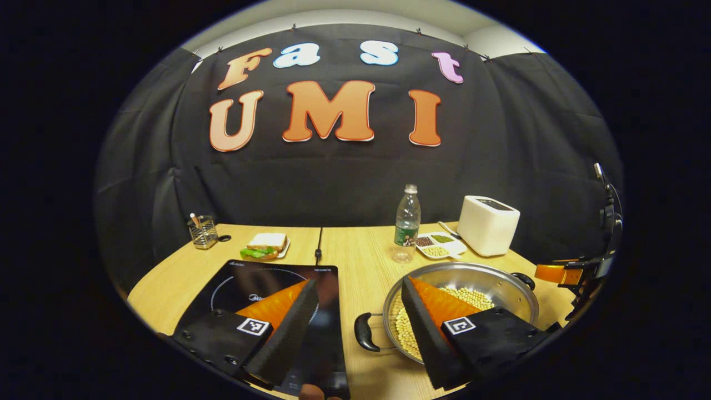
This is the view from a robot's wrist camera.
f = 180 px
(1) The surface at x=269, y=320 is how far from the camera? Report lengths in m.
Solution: Looks like 0.073m.
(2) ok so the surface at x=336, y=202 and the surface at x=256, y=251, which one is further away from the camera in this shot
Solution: The surface at x=336, y=202 is deeper.
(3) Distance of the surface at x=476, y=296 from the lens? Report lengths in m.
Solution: I'd say 0.244m.
